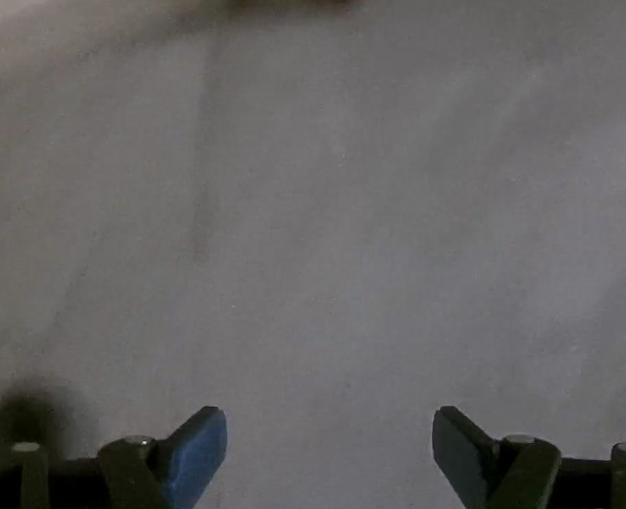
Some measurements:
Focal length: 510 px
The spot at pixel <385, 465> and the spot at pixel <64, 328> differ in depth, and the closer of them is the spot at pixel <385, 465>.
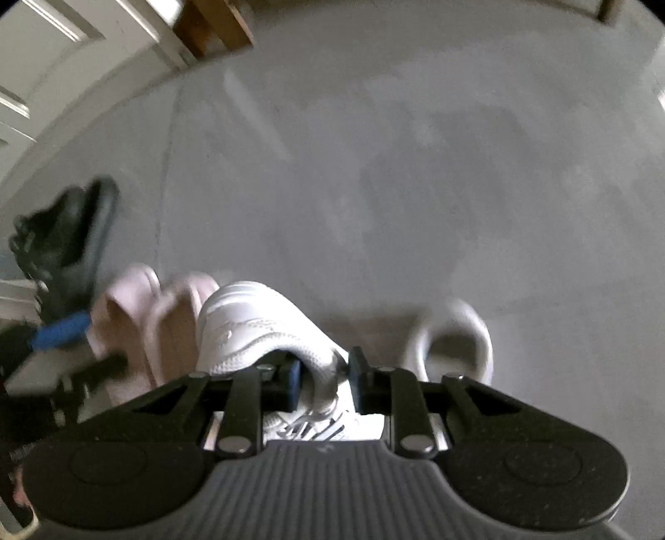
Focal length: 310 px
The spot at pixel <359, 376> and the spot at pixel <195, 401> differ in depth, and the closer of them is the spot at pixel <195, 401>.
